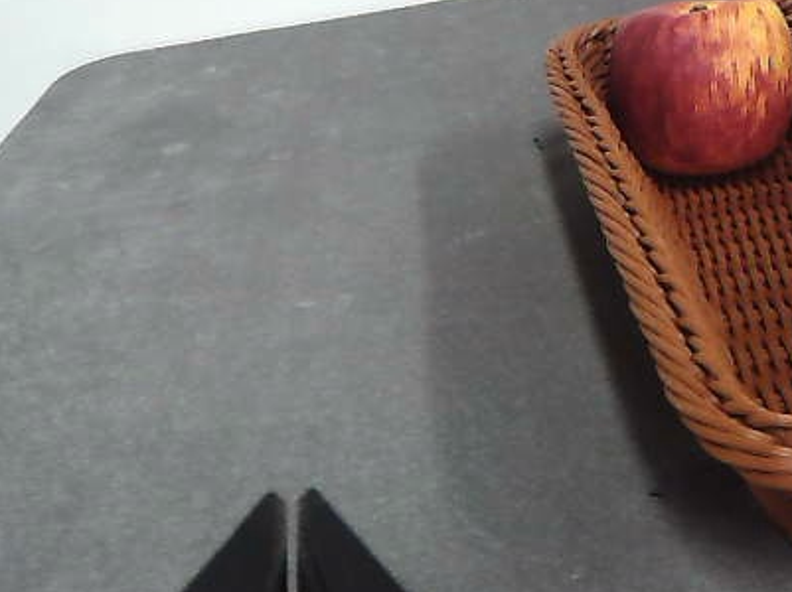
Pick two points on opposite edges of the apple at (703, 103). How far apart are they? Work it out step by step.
Physical span ≈ 6.7 cm
Opposite edges: (698, 1), (708, 173)
Span in pixels = √((708 − 698)² + (173 − 1)²) = 172 px
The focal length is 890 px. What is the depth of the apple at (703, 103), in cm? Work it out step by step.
Depth = focal length × physical span ÷ span in pixels = 890 × 6.7 ÷ 172 = 34.7 cm
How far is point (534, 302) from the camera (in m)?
0.35
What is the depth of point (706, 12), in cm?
34.9
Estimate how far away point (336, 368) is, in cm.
33.8
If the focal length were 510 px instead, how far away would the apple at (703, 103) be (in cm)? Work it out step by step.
Depth = focal length × physical span ÷ span in pixels = 510 × 6.7 ÷ 172 = 19.9 cm
